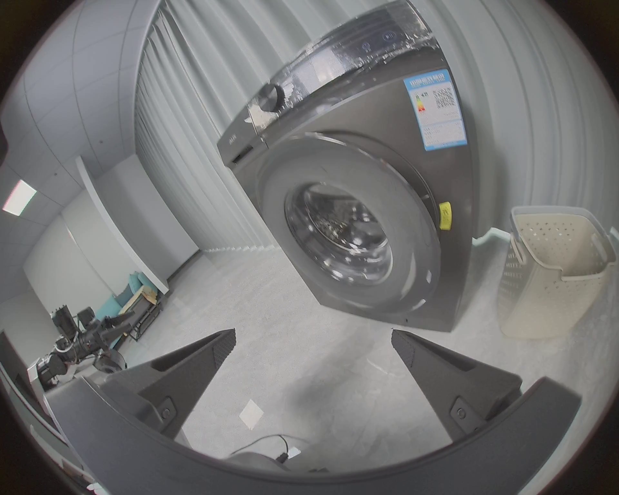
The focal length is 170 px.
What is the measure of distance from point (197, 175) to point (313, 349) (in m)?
1.984

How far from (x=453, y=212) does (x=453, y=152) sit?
0.104 m

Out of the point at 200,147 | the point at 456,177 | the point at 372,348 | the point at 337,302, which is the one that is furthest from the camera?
the point at 200,147

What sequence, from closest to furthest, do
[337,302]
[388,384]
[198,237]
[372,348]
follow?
[388,384], [372,348], [337,302], [198,237]

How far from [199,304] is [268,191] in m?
1.679

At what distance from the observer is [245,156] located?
405 mm

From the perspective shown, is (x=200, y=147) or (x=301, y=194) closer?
(x=301, y=194)

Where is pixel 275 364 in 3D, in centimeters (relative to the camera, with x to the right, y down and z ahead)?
(-16.1, 54.6, 67.2)

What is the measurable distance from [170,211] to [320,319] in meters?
4.085

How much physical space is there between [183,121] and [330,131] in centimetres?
175.9

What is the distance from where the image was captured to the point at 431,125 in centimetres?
17.5

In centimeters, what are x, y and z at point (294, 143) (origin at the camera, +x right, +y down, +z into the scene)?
(-3.3, -21.5, 31.3)

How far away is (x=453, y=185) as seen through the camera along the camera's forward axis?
21.0 cm

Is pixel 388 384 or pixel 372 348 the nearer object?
pixel 388 384

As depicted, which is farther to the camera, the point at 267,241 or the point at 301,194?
the point at 267,241

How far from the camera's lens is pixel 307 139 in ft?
0.956

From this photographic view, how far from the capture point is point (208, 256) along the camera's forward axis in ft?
9.742

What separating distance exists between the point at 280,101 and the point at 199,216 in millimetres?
2666

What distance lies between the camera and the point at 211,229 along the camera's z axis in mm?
2351

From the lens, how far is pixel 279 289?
1127mm

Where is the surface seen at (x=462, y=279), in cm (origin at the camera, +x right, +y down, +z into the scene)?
(35.3, 7.6, 29.9)

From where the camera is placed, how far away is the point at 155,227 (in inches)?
111.90

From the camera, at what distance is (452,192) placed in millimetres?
217
